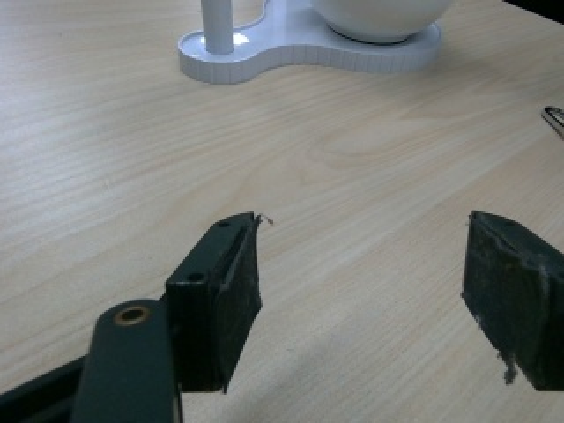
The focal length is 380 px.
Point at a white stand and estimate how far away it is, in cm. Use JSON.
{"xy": [288, 39], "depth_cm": 29.7}
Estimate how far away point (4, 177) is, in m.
0.180
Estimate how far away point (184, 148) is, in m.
0.212
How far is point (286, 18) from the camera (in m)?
0.326
